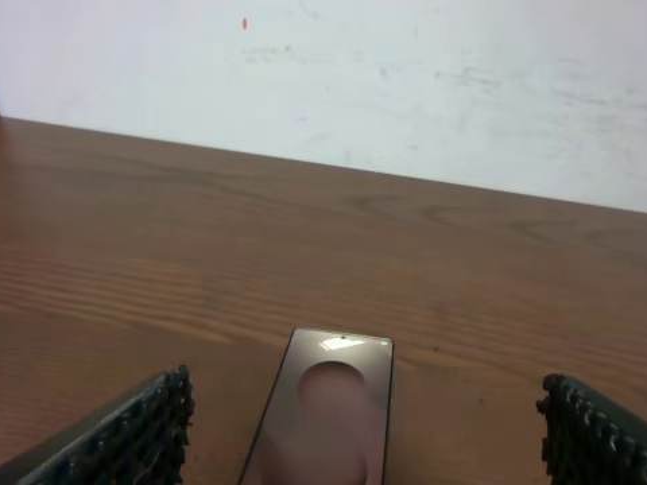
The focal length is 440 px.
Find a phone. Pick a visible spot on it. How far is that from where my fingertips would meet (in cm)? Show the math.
Where the fingertips would meet: at (373, 398), depth: about 9.5 cm
Phone: at (318, 443), depth: about 26.0 cm
Ahead = object depth - fingertip depth = 26.0 - 9.5 = 16.5 cm
Right of the fingertips: about -3.4 cm
Down from the fingertips: about 8.6 cm
Total distance = sqrt(ahead^2 + right^2 + down^2) = sqrt(16.5^2 + (-3.4)^2 + 8.6^2) = 18.9 cm
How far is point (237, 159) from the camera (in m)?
0.59
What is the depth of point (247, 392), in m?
0.28
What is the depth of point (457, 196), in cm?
58.5
